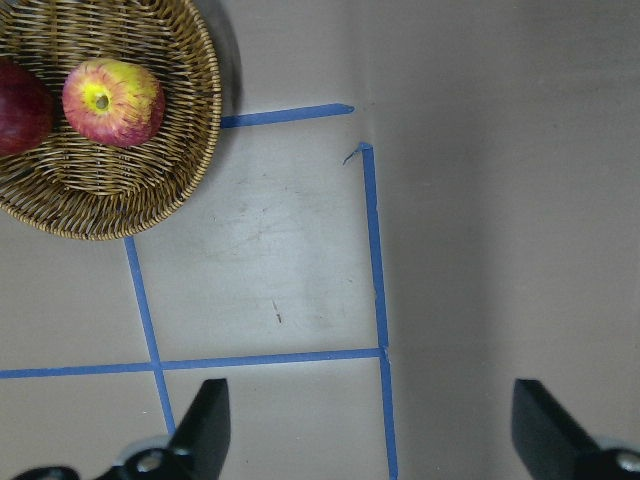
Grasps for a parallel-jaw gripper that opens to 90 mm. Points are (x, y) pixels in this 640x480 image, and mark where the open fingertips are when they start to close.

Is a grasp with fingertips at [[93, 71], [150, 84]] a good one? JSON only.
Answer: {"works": false, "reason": "too_narrow"}

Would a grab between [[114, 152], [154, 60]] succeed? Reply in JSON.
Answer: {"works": true}

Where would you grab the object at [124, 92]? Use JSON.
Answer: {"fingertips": [[112, 44], [128, 158]]}

